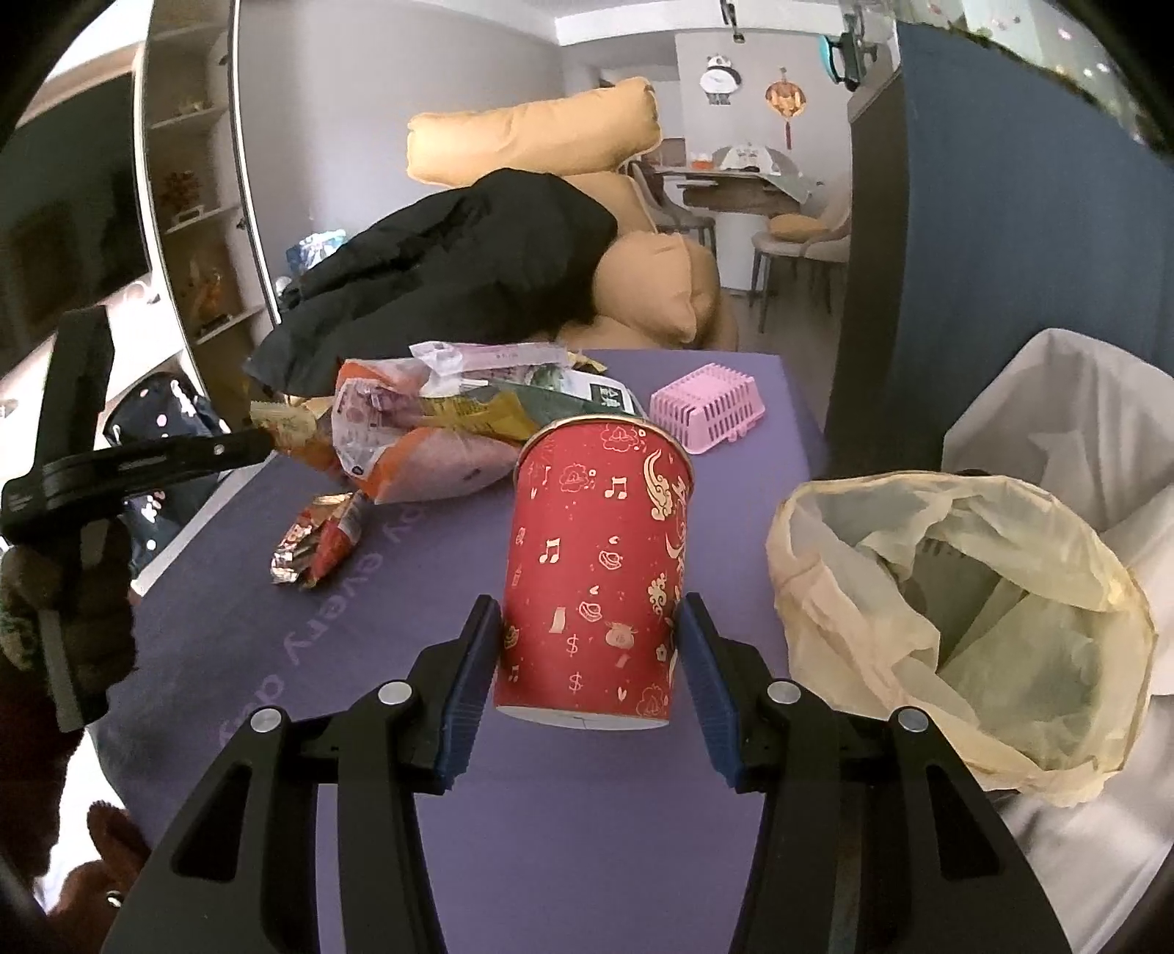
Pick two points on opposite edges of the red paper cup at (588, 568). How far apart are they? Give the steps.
Physical size ≈ 5.0 cm
Edges: (505, 560), (682, 579)
Apparent size = √((682 - 505)² + (579 - 560)²) = 178 px
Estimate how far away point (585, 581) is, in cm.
11.2
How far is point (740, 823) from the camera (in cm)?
12.7
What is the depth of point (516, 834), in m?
0.134
